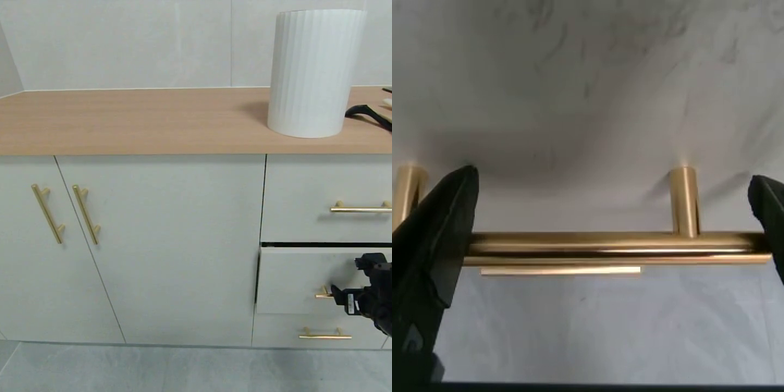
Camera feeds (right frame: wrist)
the spot at pixel (x=546, y=367) camera depth - 42.8 cm
estimated 3D distance, the spot at pixel (x=505, y=371) to the spot at pixel (x=534, y=300) - 8.8 cm
camera-to-spot at pixel (x=496, y=375) distance - 42.2 cm
camera range to the spot at pixel (x=534, y=300) - 44.6 cm
the spot at pixel (x=505, y=371) depth - 42.6 cm
camera-to-spot at pixel (x=614, y=300) distance - 45.0 cm
